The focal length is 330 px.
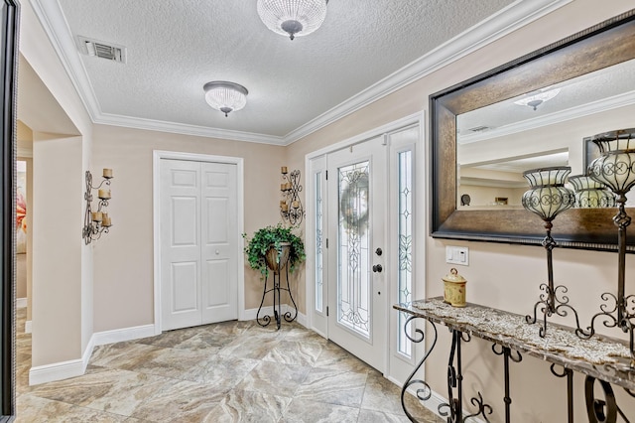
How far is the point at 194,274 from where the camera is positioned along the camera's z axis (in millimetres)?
4062

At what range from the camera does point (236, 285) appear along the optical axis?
4297 millimetres

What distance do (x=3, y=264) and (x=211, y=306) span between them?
10.6ft

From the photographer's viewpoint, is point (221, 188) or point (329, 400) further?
point (221, 188)

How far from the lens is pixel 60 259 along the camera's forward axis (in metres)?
2.77

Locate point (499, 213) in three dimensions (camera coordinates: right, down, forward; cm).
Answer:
(105, 1, 187)

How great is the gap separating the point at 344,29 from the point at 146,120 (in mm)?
2750

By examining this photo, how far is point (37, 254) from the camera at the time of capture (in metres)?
2.71

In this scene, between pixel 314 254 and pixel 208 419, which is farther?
pixel 314 254

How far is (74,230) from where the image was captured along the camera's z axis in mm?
2826

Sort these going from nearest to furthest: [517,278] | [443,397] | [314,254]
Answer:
[517,278] → [443,397] → [314,254]

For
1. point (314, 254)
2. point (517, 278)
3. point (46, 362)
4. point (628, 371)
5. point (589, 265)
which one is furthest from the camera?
point (314, 254)

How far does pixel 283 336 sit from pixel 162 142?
105 inches

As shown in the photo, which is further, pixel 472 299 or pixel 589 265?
pixel 472 299

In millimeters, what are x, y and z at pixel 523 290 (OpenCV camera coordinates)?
(1120, 429, 1771)

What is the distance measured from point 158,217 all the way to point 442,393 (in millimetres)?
3355

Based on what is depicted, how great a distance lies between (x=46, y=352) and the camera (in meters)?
2.74

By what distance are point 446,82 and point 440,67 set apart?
13 centimetres

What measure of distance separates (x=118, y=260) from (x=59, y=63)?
220cm

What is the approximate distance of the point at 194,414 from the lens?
2.28 metres

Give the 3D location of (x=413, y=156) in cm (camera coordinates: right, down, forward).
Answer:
(73, -42, 247)

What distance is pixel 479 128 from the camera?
1988mm

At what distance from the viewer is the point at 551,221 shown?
4.97 ft
